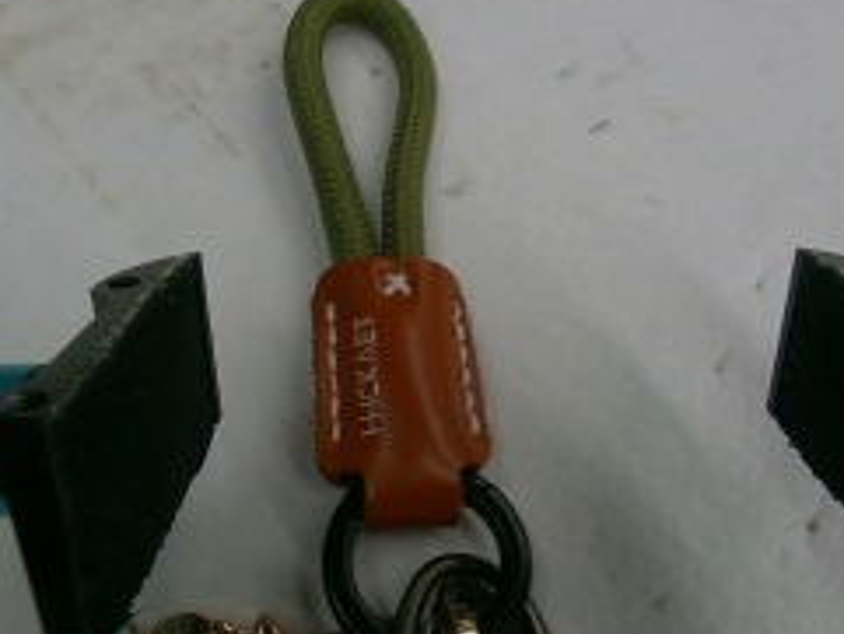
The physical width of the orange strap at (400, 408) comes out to 2.3 cm.
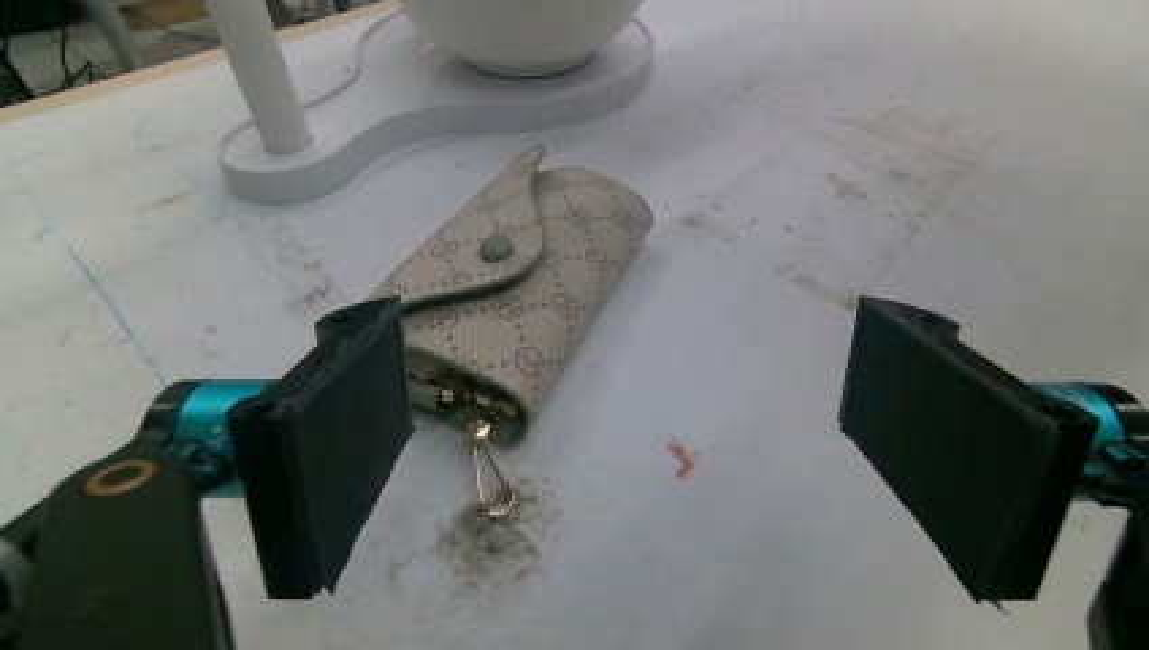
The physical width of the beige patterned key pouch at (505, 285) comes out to 5.8 cm.
